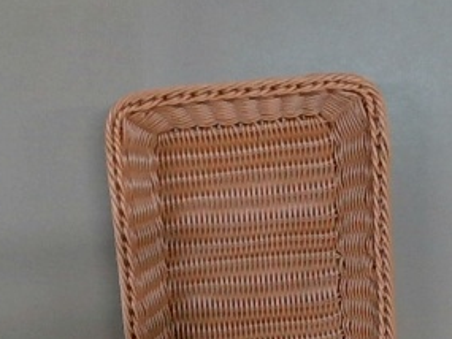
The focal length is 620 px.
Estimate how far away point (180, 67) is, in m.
0.581
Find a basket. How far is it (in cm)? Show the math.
Position in the image: (249, 186)
Edge pixels: (121, 280), (389, 255)
Span in pixels = sqrt((389 - 121)**2 + (280 - 255)**2) = 269 px
True span ~ 23.9 cm
Distance = focal length * true span / span in pixels = 620 * 23.9 / 269 = 55.1 cm
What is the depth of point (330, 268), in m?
0.602
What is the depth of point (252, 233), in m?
0.598
